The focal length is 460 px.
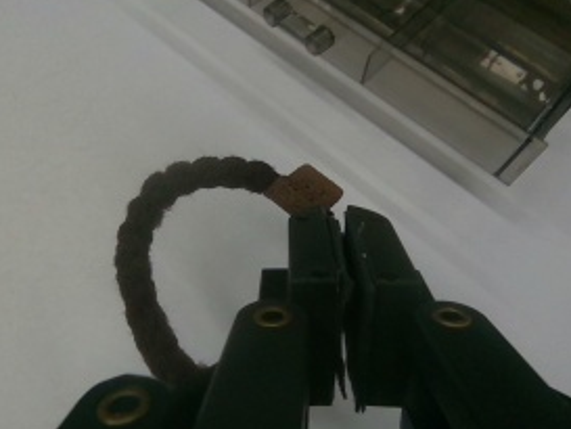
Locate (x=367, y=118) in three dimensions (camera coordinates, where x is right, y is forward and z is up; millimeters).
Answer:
(44, 245, 52)

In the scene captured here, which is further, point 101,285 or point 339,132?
point 339,132

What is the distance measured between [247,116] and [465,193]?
0.388 feet

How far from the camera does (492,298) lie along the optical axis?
20.3 centimetres

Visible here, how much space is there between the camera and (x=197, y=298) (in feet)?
0.630

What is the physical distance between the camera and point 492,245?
8.48 inches

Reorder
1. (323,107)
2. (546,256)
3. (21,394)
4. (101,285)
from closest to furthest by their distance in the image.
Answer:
(21,394) → (101,285) → (546,256) → (323,107)

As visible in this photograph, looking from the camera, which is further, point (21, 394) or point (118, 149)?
point (118, 149)

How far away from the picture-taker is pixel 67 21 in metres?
0.260

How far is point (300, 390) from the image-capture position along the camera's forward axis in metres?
0.058

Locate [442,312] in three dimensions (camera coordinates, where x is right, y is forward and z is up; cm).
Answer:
(2.5, 7.2, -1.6)

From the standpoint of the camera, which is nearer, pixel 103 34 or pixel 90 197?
pixel 90 197

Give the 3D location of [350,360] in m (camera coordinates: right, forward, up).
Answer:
(0.012, 0.084, -0.027)

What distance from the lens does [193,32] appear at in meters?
0.264

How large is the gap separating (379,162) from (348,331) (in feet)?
0.525

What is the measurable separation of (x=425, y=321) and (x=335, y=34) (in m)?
0.160

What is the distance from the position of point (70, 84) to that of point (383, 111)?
0.167m

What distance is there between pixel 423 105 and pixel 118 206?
0.142 metres

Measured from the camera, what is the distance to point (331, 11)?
19.2cm

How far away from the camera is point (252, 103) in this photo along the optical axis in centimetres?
24.3

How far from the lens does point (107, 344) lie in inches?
7.10

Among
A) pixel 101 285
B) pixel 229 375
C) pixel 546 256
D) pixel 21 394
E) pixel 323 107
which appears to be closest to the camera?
pixel 229 375

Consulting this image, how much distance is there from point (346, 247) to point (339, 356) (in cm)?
2.4
